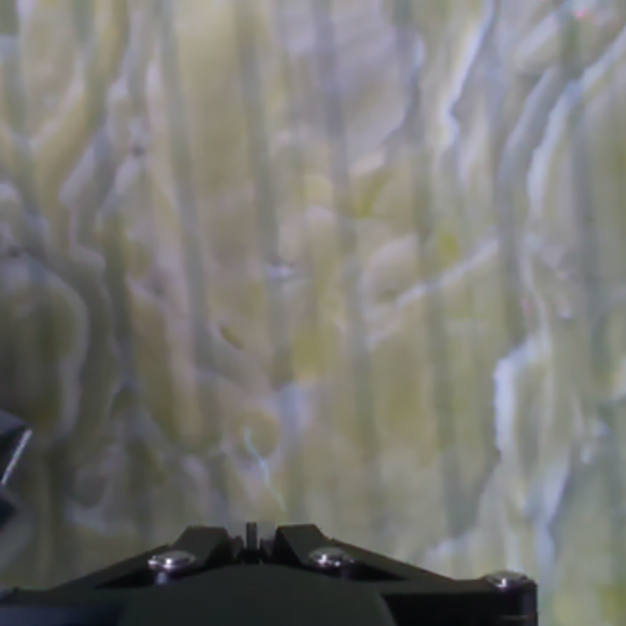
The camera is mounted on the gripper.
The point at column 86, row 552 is 0.0 cm above the tabletop.
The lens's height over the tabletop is 40.5 cm.
